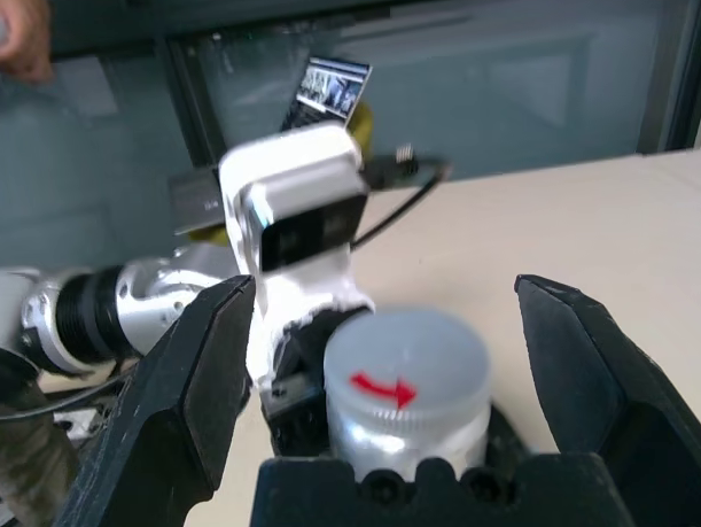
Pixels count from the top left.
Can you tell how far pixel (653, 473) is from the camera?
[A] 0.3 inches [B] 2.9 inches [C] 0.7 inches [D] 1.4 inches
B
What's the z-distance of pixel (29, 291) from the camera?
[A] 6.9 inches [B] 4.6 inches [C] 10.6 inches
C
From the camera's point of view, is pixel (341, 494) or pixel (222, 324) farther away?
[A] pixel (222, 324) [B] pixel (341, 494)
A
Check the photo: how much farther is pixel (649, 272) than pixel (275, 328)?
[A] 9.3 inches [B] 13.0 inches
A
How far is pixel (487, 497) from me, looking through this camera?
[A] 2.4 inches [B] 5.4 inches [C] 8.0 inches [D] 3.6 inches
A
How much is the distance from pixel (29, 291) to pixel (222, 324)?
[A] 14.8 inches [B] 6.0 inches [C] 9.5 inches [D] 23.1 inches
C
